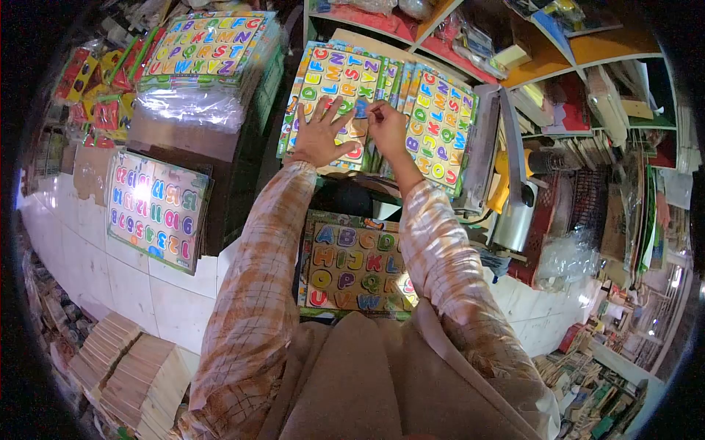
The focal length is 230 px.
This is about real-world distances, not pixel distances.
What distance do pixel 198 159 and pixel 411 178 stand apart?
0.467m

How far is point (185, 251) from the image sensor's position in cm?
34.8

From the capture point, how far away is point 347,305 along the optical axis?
425 mm

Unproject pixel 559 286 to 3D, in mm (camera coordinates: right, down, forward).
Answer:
(1032, 341, 812)

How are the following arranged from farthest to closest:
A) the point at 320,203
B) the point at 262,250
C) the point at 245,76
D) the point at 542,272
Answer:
the point at 542,272 → the point at 320,203 → the point at 245,76 → the point at 262,250

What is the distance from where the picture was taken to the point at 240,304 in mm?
188

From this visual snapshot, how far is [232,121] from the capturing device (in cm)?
38.1

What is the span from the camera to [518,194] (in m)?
0.380

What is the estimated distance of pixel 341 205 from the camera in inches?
19.94

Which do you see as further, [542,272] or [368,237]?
[542,272]

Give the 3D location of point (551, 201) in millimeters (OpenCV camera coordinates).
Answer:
(833, -91, 742)

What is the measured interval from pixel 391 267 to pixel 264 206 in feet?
0.884

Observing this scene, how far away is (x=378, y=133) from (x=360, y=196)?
0.161m

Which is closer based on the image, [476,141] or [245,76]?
[245,76]

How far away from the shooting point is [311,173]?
38.2 cm

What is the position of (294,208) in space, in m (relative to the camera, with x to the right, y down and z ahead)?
(-0.100, -0.019, 0.317)

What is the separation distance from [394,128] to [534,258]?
2.795ft

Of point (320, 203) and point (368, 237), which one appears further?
point (320, 203)

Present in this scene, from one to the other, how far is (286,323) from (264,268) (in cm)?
6.6

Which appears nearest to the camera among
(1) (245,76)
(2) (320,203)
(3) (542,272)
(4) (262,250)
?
(4) (262,250)

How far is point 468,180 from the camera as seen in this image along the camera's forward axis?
518 millimetres

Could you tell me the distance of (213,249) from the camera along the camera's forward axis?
455 millimetres

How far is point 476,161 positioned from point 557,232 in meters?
0.623
